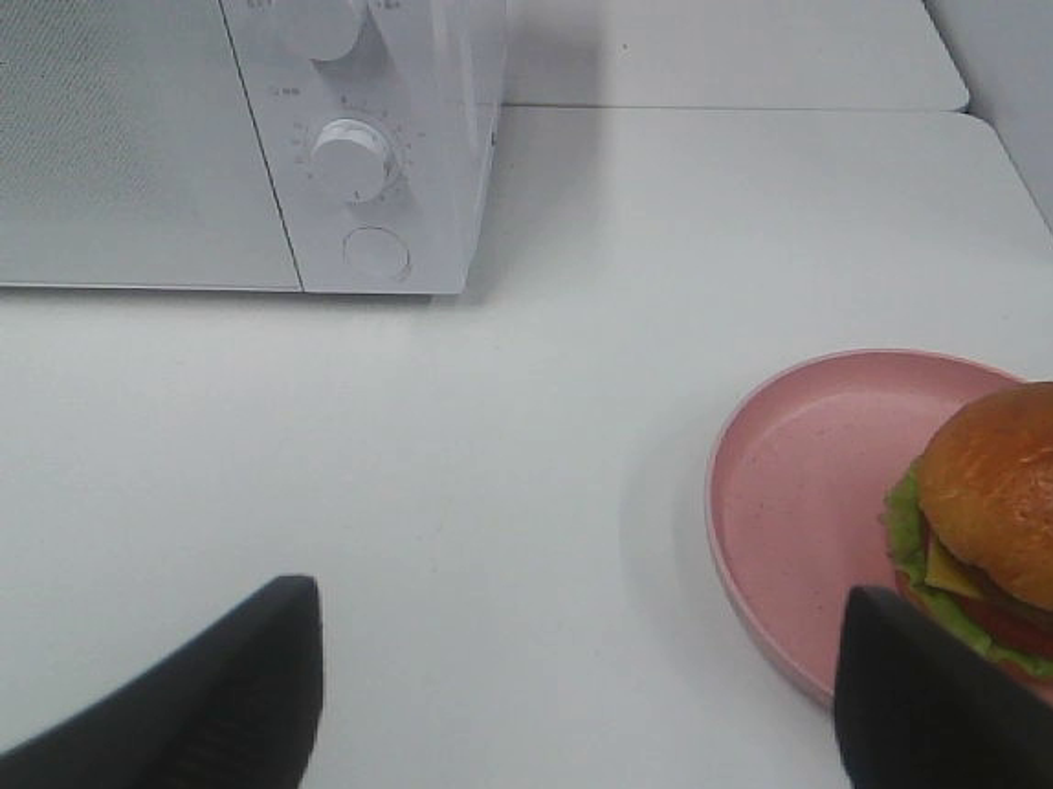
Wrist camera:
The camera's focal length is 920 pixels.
Is the round button at pixel column 373, row 248's width under 1 cm? -> No
Which has more distance from the camera: the pink plate at pixel column 813, row 450 or the burger at pixel column 1030, row 522? Reply in plain English. -> The pink plate, by depth.
How far into the scene is the round button at pixel column 373, row 248, counting from the camera, in centimeters? Reply in plain English. -> About 50.2 cm.
